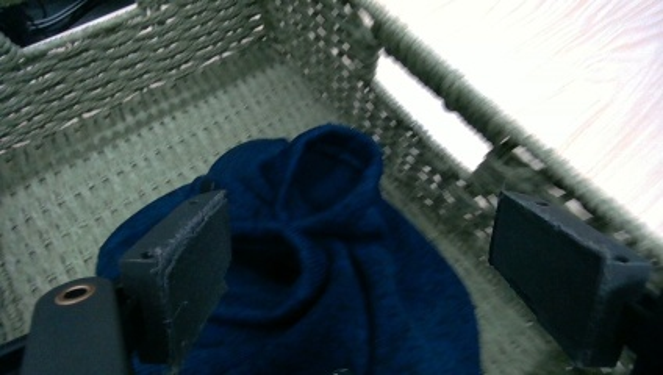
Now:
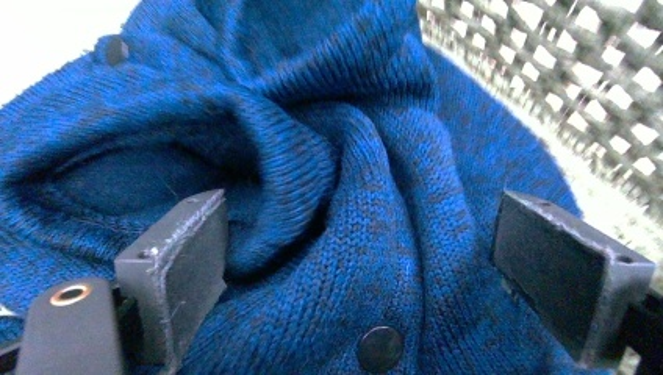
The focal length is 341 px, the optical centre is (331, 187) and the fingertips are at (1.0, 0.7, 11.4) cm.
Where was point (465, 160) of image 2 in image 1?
[408, 278]
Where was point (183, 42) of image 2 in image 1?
[249, 189]
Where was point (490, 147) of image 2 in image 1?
[425, 271]
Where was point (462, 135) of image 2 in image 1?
[407, 263]
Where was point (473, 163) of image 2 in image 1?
[413, 280]
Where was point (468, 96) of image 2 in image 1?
[415, 242]
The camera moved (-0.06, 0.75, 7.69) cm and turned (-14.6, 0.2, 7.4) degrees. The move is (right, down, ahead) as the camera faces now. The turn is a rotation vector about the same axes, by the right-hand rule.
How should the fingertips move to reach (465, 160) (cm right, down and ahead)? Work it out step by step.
Match in image 1: (408, 278)
Lens distortion: small
Corrected for the turn = (408, 278) rotated by (14.6, -0.2, -7.4) degrees = (410, 179)
Parallax in x = 410 − 465 = -55 px
Pixels from centre = 410 − 331 = 79 px
Depth = (focal length × move right − pixels from centre × move ahead) / parallax = (341 × (-0.06) − 79 × 7.69) / (-55) = (-20.46 − 607.51) / (-55) = -627.97 / (-55) = 11.4 cm
Right of the camera = (x − centre x) × depth / focal length = (465 − 331) × 11.4 / 341 = 4.5 cm
Down from the camera = (y − centre y) × depth / focal length = (160 − 187) × 11.4 / 341 = -0.9 cm
Offset = (right, down, depth) − fingertips = (4.5, -0.9, 11.4) − (1.0, 0.7, 11.4) = (3.5, -1.6, 0.0) cm
Would closing now pinch that exact spot? maybe
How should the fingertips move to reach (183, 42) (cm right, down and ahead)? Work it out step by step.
Match in image 1: (249, 189)
Lens distortion: small
Corrected for the turn = (249, 189) rotated by (14.6, -0.2, -7.4) degrees = (241, 112)
Parallax in y = 112 − 42 = 70 px
Pixels from centre = 112 − 187 = -75 px
Depth = (focal length × move down − pixels from centre × move ahead) / parallax = (341 × 0.75 − (-75) × 7.69) / 70 = (255.75 − (-576.75)) / 70 = 832.5 / 70 = 11.9 cm
Right of the camera = (x − centre x) × depth / focal length = (183 − 331) × 11.9 / 341 = -5.2 cm
Down from the camera = (y − centre y) × depth / focal length = (42 − 187) × 11.9 / 341 = -5.1 cm
Offset = (right, down, depth) − fingertips = (-5.2, -5.1, 11.9) − (1.0, 0.7, 11.4) = (-6.2, -5.8, 0.5) cm
Would closing now pinch that exact spot? no
